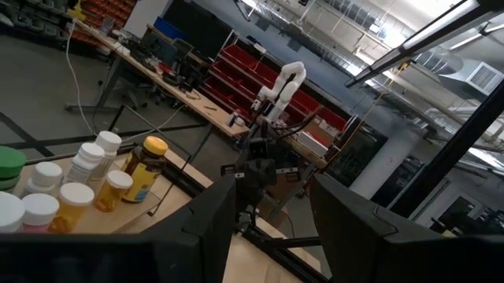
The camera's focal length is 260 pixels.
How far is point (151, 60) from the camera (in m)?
2.586
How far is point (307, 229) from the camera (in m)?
3.250
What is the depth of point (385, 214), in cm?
7.1
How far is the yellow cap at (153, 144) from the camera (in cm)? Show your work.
Actual span ≈ 4.6 cm
Edges: (144, 140), (165, 150)
Span in pixels = √((165 − 144)² + (150 − 140)²) = 23 px
Depth = focal length × actual span ÷ span in pixels = 260 × 4.6 ÷ 23 = 52.0 cm
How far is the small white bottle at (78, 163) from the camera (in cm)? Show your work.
Actual span ≈ 3.4 cm
Edges: (73, 159), (90, 171)
Span in pixels = √((90 − 73)² + (171 − 159)²) = 21 px
Depth = focal length × actual span ÷ span in pixels = 260 × 3.4 ÷ 21 = 42.1 cm
